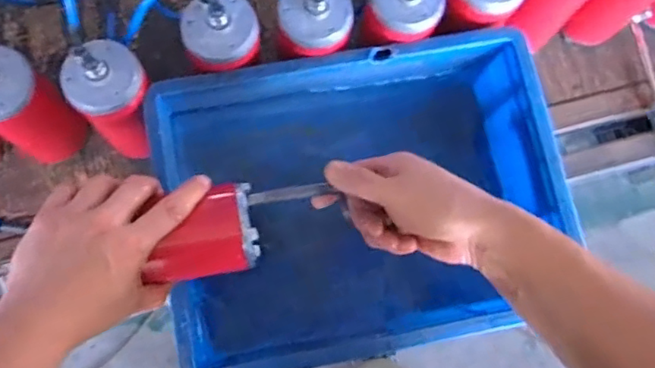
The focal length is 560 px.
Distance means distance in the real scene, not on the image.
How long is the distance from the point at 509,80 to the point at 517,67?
18mm

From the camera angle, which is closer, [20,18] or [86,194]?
[86,194]

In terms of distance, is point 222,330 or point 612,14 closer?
point 222,330

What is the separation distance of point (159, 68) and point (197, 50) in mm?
209

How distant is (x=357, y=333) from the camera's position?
600 millimetres

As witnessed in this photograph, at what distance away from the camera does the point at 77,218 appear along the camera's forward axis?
0.419 m

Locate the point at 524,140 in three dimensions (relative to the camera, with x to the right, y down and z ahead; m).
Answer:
(0.207, -0.046, 0.609)

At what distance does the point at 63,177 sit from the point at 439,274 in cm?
46.0

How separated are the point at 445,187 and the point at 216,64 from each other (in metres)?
0.259

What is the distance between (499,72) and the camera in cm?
63.9

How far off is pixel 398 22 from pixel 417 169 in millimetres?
177

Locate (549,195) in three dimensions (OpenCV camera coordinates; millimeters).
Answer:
(221, 11, 579)

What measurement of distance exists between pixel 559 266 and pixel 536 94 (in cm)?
22.4

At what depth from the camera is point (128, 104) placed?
1.783ft

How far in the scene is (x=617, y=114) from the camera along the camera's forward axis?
29.32 inches

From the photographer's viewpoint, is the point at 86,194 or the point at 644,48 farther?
the point at 644,48

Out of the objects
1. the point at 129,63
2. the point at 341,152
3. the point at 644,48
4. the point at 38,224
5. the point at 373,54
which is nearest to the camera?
the point at 38,224

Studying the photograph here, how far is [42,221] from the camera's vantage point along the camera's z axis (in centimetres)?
42.4

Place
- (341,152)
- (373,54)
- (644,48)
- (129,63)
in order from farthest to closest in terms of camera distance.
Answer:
(644,48)
(341,152)
(373,54)
(129,63)

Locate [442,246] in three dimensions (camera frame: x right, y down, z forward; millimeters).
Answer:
(95, 53, 479)

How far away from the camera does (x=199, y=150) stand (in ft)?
2.115

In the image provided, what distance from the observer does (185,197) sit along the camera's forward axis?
1.499 feet

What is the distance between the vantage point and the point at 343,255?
613 mm
